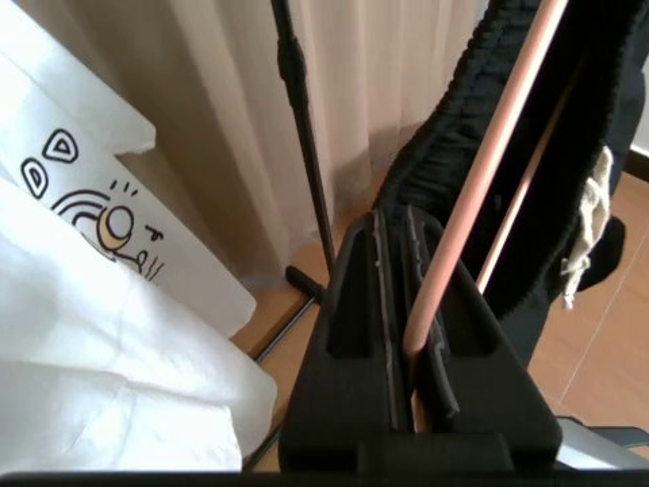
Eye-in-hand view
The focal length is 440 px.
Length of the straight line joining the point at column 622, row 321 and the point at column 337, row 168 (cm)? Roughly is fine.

89cm.

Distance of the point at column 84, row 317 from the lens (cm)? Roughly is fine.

33cm.

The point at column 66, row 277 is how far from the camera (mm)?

322mm.

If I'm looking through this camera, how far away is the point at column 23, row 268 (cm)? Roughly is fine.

29cm.

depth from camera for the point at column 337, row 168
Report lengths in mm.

1157mm.

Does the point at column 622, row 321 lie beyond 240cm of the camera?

No.

